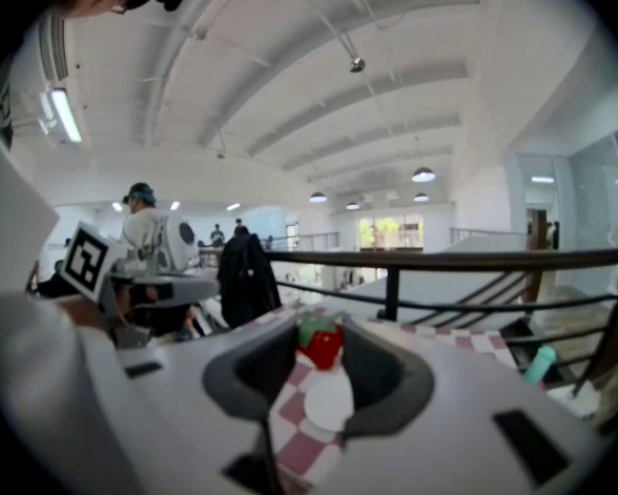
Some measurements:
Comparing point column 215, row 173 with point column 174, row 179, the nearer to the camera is point column 174, row 179.
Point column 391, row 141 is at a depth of 3.57 meters.
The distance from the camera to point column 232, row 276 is 0.95 meters.
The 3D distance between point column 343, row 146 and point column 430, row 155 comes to 2.78 meters.
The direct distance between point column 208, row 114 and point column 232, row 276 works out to 3.58 meters.
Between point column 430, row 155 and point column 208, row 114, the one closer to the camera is point column 208, row 114.
